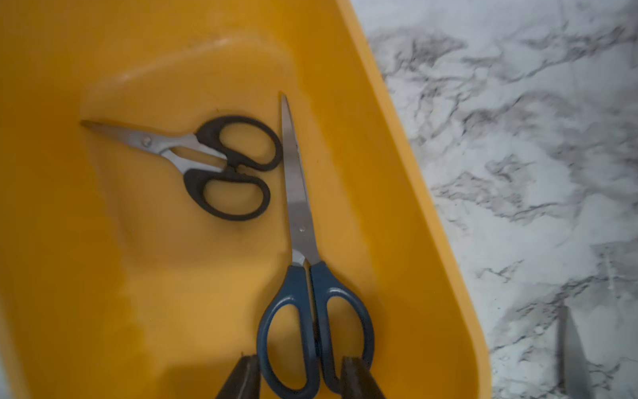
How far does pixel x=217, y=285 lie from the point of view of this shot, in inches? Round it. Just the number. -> 6
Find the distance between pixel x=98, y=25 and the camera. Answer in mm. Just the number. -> 132
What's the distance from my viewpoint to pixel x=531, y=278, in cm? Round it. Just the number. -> 19
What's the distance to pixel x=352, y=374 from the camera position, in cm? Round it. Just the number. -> 8
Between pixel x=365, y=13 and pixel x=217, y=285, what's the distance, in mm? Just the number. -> 198
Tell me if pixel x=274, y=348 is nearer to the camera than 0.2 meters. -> yes
